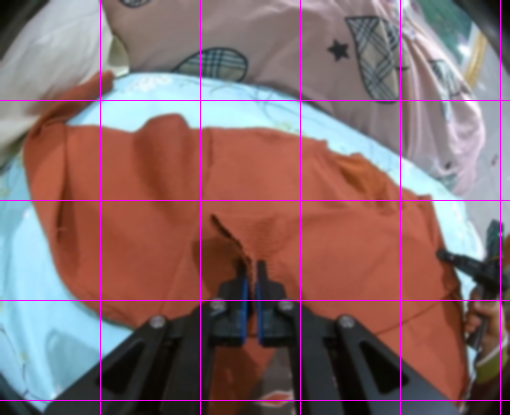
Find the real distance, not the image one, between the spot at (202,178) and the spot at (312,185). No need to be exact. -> 12 cm
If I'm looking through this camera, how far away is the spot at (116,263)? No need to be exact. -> 12 cm
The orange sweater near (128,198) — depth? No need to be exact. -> 14 cm
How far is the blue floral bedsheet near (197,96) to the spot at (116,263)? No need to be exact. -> 25 cm
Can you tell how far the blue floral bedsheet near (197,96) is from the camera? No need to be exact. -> 25 cm
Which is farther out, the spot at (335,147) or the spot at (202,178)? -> the spot at (335,147)
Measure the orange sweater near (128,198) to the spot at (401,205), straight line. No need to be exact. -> 40 cm
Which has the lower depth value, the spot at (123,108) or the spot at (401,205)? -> the spot at (123,108)
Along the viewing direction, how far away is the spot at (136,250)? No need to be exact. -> 13 cm
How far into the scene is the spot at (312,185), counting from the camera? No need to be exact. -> 22 cm
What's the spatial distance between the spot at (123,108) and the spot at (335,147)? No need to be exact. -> 34 cm
